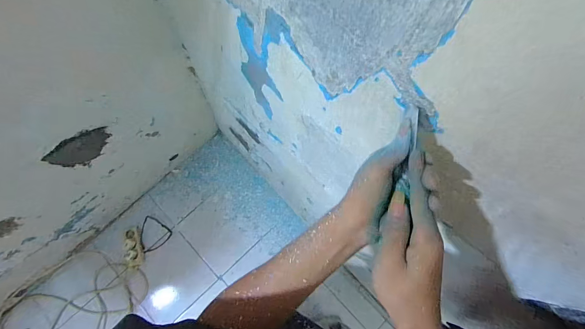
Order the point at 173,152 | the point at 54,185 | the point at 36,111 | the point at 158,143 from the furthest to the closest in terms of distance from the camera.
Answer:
the point at 173,152 > the point at 158,143 > the point at 54,185 > the point at 36,111

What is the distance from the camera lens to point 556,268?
34.2 cm

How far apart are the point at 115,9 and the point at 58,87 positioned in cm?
23.5

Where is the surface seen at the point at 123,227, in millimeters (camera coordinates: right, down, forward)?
(-734, 271, 1385)

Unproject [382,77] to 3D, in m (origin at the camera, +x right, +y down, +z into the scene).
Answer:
(0.095, -0.092, 0.342)

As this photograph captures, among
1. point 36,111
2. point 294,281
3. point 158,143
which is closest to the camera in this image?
point 294,281

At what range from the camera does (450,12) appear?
23.3 centimetres

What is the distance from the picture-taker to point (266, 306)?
37.6cm

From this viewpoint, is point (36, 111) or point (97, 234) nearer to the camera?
point (36, 111)

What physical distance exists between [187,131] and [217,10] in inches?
29.64

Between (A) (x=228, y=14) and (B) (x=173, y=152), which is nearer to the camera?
(A) (x=228, y=14)

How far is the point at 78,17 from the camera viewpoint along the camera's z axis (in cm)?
70.1

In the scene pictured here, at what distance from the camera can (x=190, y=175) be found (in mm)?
1493

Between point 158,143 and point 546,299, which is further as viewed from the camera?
point 158,143

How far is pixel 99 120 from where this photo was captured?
91.3cm

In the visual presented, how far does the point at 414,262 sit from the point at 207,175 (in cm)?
130.7

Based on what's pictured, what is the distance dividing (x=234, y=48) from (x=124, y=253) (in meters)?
1.112

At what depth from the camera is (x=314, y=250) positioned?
14.16 inches

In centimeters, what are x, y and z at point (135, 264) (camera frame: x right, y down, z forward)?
(-66.9, 42.7, 136.1)

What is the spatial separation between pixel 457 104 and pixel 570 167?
9.4cm

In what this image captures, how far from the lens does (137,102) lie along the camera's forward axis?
38.72 inches

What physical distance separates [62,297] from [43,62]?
1139mm

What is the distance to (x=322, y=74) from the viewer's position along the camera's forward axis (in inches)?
17.18
